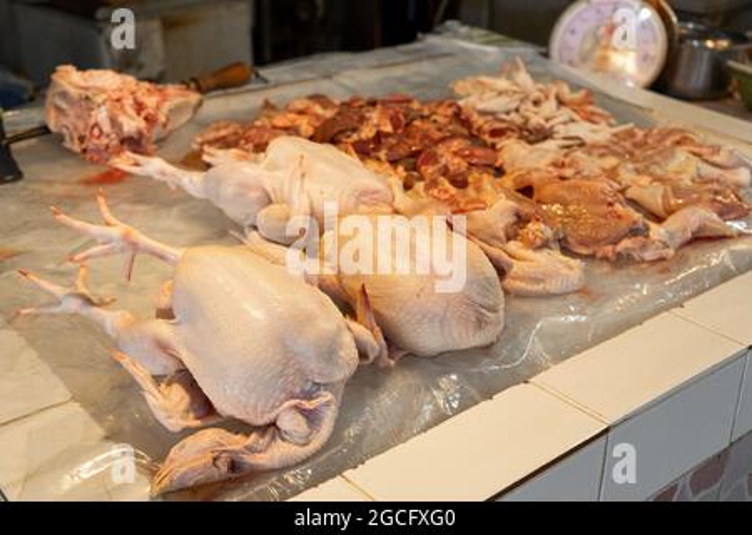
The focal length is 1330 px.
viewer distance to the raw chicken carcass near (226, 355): 125.1 cm.
